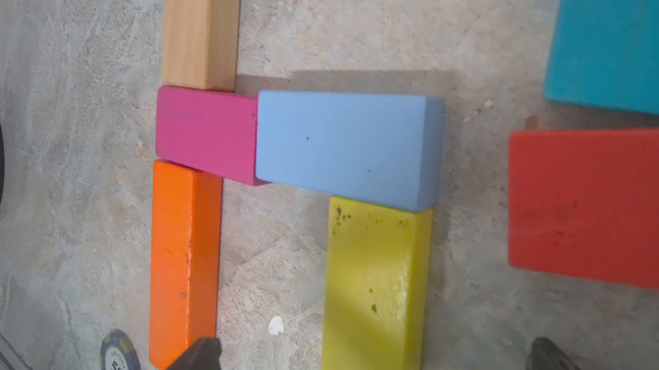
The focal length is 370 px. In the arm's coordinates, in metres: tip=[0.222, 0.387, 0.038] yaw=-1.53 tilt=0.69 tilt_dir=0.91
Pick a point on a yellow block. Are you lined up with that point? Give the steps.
Yellow block: pixel (373, 318)
Where the gripper would land if lowered straight down: (390, 336)
Offset right in the image ≈ -0.006 m
Offset up in the image ≈ 0.003 m
Image right, in the arm's axes = (cos(yaw), sin(yaw)) = (cos(-1.53), sin(-1.53)) = (0.041, -0.999)
Image up, in the arm's axes = (-sin(yaw), cos(yaw)) = (0.999, 0.041)
Move = offset right · image right + offset up · image up = -0.006 · (0.041, -0.999) + 0.003 · (0.999, 0.041) = (0.003, 0.006) m
New position = tip + move = (0.222, 0.387) + (0.003, 0.006) = (0.225, 0.393) m
Length of the move = √(0.003² + 0.006²) = 0.007 m
Lined up (within 0.02 m)? 0.007 < 0.02, so yes
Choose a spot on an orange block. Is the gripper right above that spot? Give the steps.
Orange block: pixel (185, 256)
Where the gripper would land if lowered straight down: (390, 336)
Offset right in the image ≈ -0.094 m
Offset up in the image ≈ 0.006 m
Image right, in the arm's axes = (cos(yaw), sin(yaw)) = (cos(-1.53), sin(-1.53)) = (0.041, -0.999)
Image up, in the arm's axes = (-sin(yaw), cos(yaw)) = (0.999, 0.041)
Move = offset right · image right + offset up · image up = -0.094 · (0.041, -0.999) + 0.006 · (0.999, 0.041) = (0.002, 0.094) m
New position = tip + move = (0.222, 0.387) + (0.002, 0.094) = (0.224, 0.481) m
Length of the move = √(0.002² + 0.094²) = 0.094 m
Lined up (within 0.02 m)? 0.094 ≥ 0.02, so no
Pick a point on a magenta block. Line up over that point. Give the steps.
Magenta block: pixel (205, 132)
Where the gripper would land if lowered straight down: (390, 336)
Offset right in the image ≈ -0.079 m
Offset up in the image ≈ 0.053 m
Image right, in the arm's axes = (cos(yaw), sin(yaw)) = (cos(-1.53), sin(-1.53)) = (0.041, -0.999)
Image up, in the arm's axes = (-sin(yaw), cos(yaw)) = (0.999, 0.041)
Move = offset right · image right + offset up · image up = -0.079 · (0.041, -0.999) + 0.053 · (0.999, 0.041) = (0.050, 0.081) m
New position = tip + move = (0.222, 0.387) + (0.050, 0.081) = (0.272, 0.468) m
Length of the move = √(0.050² + 0.081²) = 0.095 m
Already lined up (within 0.02 m)? 0.095 ≥ 0.02, so no
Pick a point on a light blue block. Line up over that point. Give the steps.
Light blue block: pixel (346, 148)
Where the gripper would land if lowered straight down: (390, 336)
Offset right in the image ≈ -0.013 m
Offset up in the image ≈ 0.050 m
Image right, in the arm's axes = (cos(yaw), sin(yaw)) = (cos(-1.53), sin(-1.53)) = (0.041, -0.999)
Image up, in the arm's axes = (-sin(yaw), cos(yaw)) = (0.999, 0.041)
Move = offset right · image right + offset up · image up = -0.013 · (0.041, -0.999) + 0.050 · (0.999, 0.041) = (0.049, 0.015) m
New position = tip + move = (0.222, 0.387) + (0.049, 0.015) = (0.271, 0.402) m
Length of the move = √(0.049² + 0.015²) = 0.051 m
Already lined up (within 0.02 m)? 0.051 ≥ 0.02, so no
